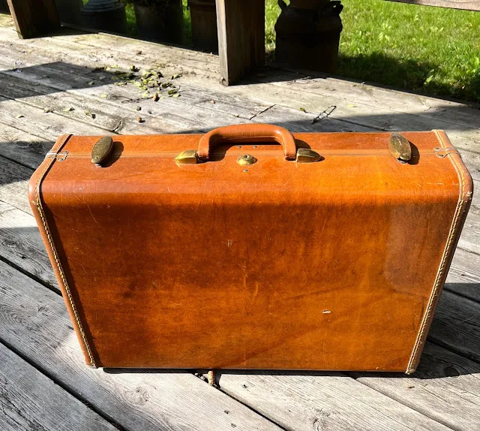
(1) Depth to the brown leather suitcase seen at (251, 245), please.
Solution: 102.5 cm
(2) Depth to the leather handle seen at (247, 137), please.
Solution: 107.4 cm
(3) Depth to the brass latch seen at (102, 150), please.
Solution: 105.4 cm
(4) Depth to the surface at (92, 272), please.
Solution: 106.8 cm
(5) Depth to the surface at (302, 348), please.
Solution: 113.0 cm
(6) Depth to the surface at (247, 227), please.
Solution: 101.1 cm
